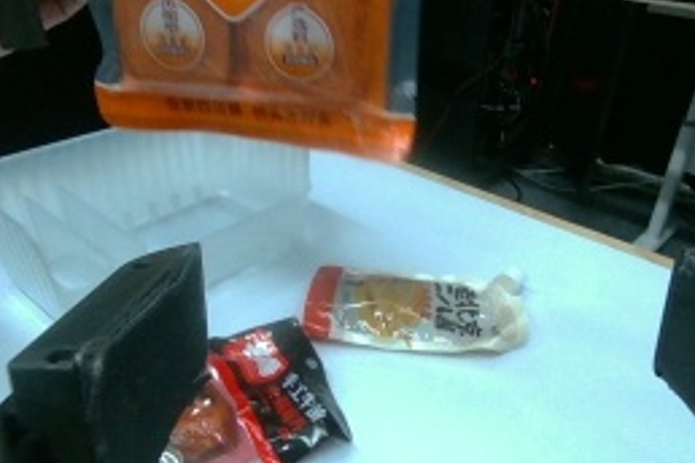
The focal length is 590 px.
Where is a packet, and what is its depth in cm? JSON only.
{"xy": [257, 20], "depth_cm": 28.2}
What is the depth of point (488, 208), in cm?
60.1
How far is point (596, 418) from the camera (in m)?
0.364
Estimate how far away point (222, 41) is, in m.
0.290
